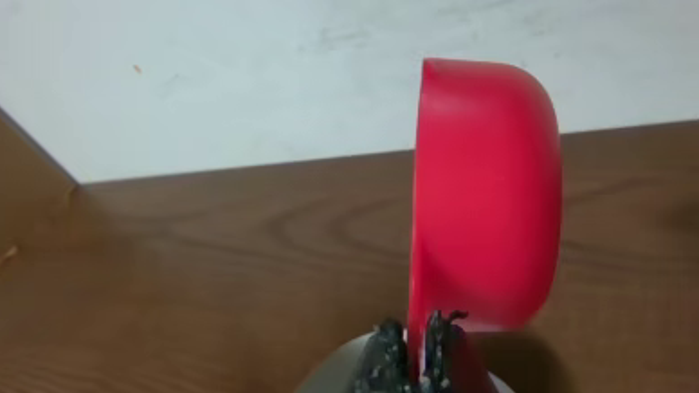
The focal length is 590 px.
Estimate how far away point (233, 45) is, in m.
0.609
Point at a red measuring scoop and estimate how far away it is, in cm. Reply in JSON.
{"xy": [487, 170], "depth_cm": 10.2}
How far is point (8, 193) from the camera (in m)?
0.891
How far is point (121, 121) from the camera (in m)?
0.786
